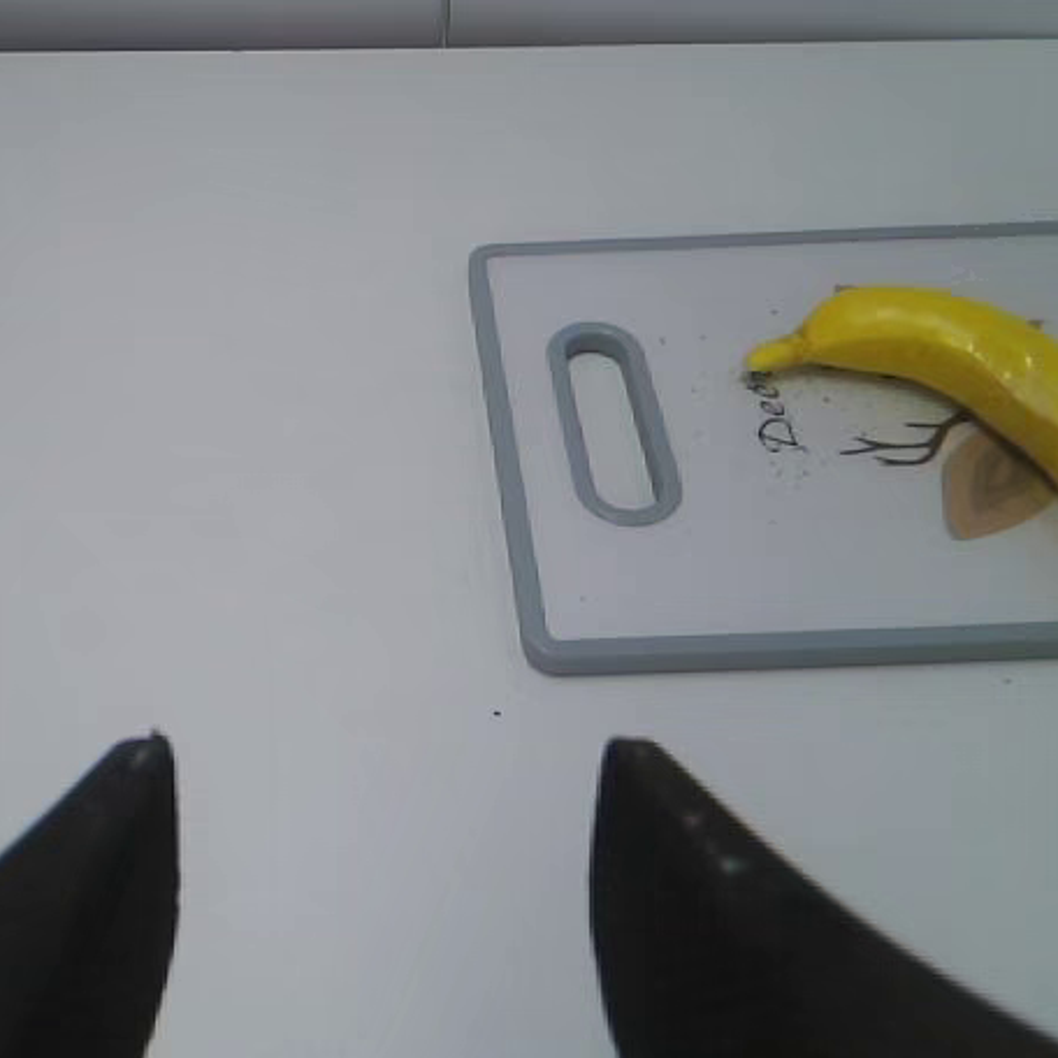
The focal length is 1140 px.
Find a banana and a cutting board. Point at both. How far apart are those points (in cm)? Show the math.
Banana: pixel (968, 349), depth ~ 43.7 cm
Cutting board: pixel (783, 539), depth ~ 41.7 cm
Gap across the image ~ 10.5 cm
Depth gap = 43.7 - 41.7 = 2.0 cm
Straight-line distance = sqrt(gap across the image**2 + depth gap**2) = sqrt(10.5**2 + 2.0**2) = 10.7 cm
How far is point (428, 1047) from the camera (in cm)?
31.4
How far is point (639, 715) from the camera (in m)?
0.379
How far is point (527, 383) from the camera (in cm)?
47.1
